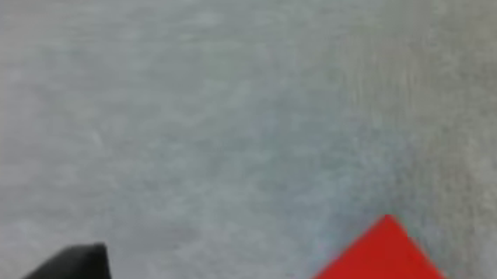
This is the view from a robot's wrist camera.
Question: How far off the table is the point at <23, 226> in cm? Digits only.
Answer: 0.0

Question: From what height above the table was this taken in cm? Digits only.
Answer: 32.2

